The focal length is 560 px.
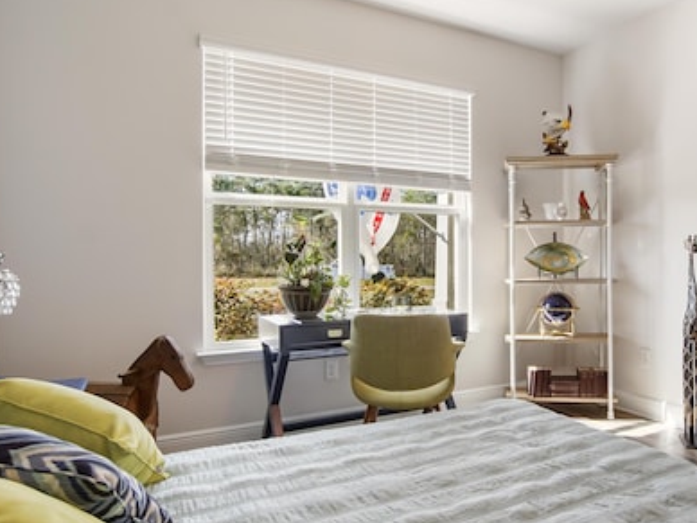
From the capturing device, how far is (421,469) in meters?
1.52

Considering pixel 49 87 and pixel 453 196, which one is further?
pixel 453 196

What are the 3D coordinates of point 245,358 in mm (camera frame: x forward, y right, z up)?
(3409, -577, -562)

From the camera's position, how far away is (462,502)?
129 cm

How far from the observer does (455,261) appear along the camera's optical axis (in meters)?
4.05

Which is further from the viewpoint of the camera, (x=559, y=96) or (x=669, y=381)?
(x=559, y=96)

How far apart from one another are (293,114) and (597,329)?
2651 millimetres

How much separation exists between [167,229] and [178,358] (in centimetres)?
95

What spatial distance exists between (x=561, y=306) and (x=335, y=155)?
186cm

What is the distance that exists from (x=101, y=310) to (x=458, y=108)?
102 inches

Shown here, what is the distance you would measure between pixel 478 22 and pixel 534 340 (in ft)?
7.36

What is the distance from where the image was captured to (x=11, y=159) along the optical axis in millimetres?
2986

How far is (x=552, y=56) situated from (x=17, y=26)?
3.48 meters

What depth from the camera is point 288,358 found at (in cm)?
316

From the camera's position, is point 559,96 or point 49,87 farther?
point 559,96

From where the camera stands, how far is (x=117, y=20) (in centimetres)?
314

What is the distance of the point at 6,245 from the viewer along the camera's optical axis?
2.99 metres

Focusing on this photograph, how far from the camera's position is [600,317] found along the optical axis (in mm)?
3979

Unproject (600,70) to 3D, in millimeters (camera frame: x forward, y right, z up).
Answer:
(3916, 1870, 1415)

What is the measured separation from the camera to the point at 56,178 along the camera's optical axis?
10.0ft

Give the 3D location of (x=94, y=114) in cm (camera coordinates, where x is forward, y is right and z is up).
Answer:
(311, -127, 76)
